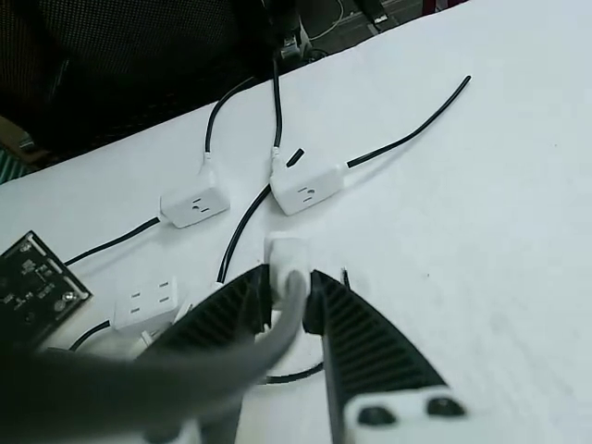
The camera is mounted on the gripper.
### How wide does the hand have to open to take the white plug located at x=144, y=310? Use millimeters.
Approximately 31 mm

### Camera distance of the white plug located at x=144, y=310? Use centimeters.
Approximately 28.1 cm

